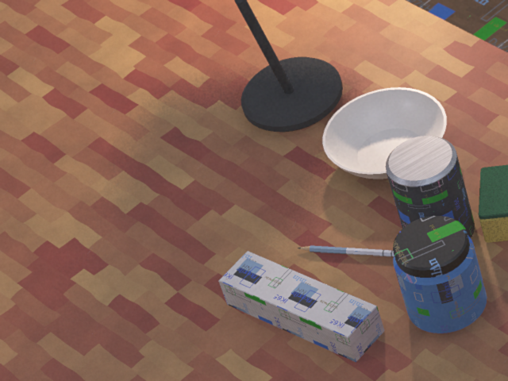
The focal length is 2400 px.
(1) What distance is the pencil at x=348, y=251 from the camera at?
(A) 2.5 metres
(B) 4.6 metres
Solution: A
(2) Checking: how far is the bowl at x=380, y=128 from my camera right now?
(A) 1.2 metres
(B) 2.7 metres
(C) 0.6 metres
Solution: B
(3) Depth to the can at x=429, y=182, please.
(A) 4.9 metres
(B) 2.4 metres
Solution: B
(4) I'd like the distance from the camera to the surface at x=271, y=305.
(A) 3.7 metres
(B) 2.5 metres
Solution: B
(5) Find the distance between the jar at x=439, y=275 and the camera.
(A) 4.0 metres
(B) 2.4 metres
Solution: B
